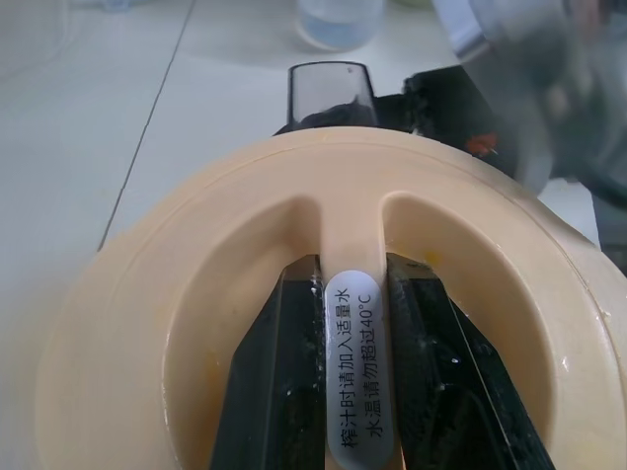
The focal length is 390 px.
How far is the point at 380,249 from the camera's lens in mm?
92

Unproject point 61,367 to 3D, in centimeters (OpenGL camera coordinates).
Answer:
(-5.4, -2.8, -8.2)

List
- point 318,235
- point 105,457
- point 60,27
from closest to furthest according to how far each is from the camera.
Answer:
point 105,457 → point 318,235 → point 60,27

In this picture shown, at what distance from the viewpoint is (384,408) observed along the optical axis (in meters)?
0.072

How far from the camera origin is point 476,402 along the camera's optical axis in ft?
0.188

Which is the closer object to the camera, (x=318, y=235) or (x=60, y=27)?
(x=318, y=235)

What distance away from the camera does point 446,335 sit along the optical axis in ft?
0.215

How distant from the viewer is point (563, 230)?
0.102 metres

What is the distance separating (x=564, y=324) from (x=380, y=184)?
5.4 cm

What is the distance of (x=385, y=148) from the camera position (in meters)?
0.112

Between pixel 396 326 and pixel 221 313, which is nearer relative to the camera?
pixel 396 326

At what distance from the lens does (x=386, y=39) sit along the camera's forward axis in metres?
0.378

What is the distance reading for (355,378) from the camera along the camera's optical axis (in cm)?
7.4

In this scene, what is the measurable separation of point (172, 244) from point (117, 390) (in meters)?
0.035

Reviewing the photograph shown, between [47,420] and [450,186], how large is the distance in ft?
0.353

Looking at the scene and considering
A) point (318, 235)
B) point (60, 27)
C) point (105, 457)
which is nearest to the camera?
point (105, 457)

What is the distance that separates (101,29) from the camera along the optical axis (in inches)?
14.29

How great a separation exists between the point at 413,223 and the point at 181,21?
37.2cm

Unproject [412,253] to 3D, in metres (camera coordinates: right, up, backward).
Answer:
(0.028, -0.005, -0.111)

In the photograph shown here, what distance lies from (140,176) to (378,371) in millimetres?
281

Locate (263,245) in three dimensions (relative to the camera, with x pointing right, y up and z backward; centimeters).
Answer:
(-1.4, -0.3, -10.6)

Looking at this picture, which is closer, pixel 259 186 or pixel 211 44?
pixel 259 186

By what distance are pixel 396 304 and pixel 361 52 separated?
0.350 m
